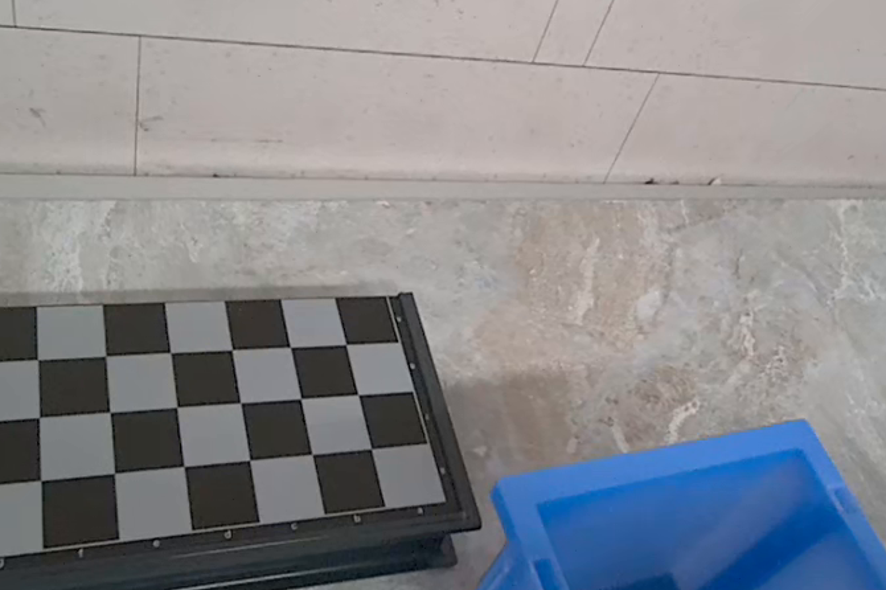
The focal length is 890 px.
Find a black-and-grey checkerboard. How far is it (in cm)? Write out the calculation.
Location: (81, 430)
Edge pixels: (132, 305), (157, 543)
Size in pixels = sqrt((157 - 132)^2 + (543 - 305)^2) = 239 px
Actual size ≈ 10.4 cm
Depth = focal length * actual size / size in pixels = 890 * 10.4 / 239 = 38.7 cm
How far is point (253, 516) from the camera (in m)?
0.36
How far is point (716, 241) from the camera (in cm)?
60.3
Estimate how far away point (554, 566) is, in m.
0.30
